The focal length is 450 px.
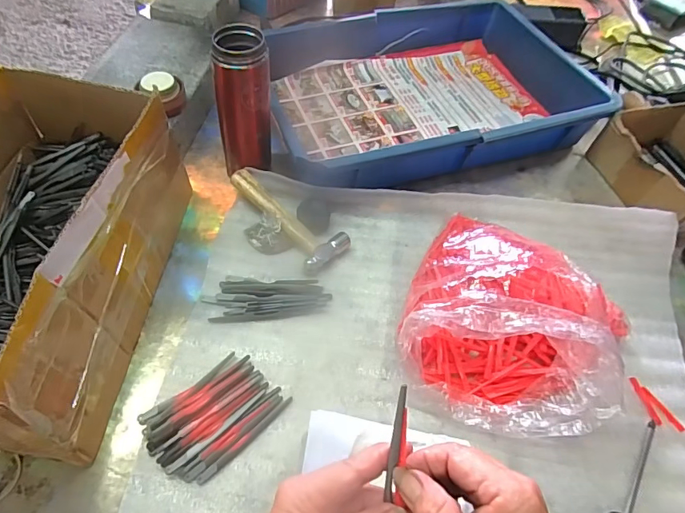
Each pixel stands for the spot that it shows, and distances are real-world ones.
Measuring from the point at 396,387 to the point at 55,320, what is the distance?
0.954ft

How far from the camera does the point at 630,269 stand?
543 millimetres

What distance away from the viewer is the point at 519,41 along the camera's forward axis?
0.724 meters

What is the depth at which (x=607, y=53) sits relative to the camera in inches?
31.86

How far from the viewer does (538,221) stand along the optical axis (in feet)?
1.828

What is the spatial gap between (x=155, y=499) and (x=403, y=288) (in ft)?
1.006

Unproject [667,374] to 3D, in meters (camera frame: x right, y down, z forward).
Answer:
(0.314, 0.115, 0.477)

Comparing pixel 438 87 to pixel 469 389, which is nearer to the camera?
pixel 469 389

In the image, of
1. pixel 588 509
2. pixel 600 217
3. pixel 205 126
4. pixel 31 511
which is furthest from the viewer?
pixel 205 126

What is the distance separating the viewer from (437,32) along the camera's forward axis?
75.8 cm

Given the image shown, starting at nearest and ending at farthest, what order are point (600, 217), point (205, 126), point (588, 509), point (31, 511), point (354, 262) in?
point (31, 511)
point (588, 509)
point (354, 262)
point (600, 217)
point (205, 126)

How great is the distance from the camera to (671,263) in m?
0.549

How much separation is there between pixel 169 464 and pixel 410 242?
0.339 metres

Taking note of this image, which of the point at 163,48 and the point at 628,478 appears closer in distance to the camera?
the point at 628,478

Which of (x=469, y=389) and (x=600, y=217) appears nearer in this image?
(x=469, y=389)

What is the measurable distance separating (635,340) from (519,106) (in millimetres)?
379

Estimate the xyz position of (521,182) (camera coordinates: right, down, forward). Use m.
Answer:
(0.229, -0.097, 0.612)

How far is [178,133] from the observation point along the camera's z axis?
54.2 cm

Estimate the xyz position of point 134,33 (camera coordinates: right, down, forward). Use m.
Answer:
(-0.308, -0.328, 0.627)

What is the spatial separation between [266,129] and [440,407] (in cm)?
35.1

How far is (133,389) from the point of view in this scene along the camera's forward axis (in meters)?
0.395

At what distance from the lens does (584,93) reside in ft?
2.095

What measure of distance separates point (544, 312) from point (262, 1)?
27.24 inches
